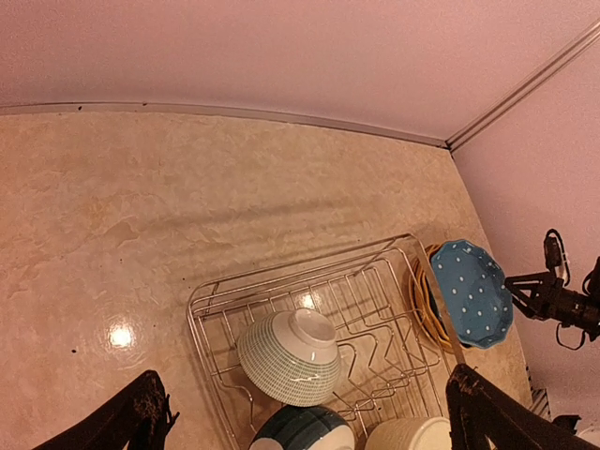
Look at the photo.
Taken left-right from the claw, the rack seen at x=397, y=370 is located 14.4 cm to the right.
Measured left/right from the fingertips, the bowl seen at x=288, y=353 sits 1.2 cm to the left.
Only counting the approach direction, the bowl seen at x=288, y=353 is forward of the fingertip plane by 13.6 cm.
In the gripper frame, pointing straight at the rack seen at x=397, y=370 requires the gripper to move down.
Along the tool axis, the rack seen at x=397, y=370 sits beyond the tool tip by 24.6 cm.
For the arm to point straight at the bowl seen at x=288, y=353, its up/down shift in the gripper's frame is 13.5 cm down.
